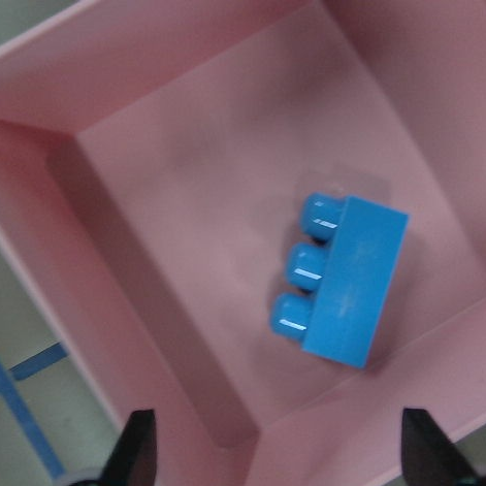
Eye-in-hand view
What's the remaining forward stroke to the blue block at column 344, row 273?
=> 11.9 centimetres
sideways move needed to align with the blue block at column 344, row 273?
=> 4.3 centimetres right
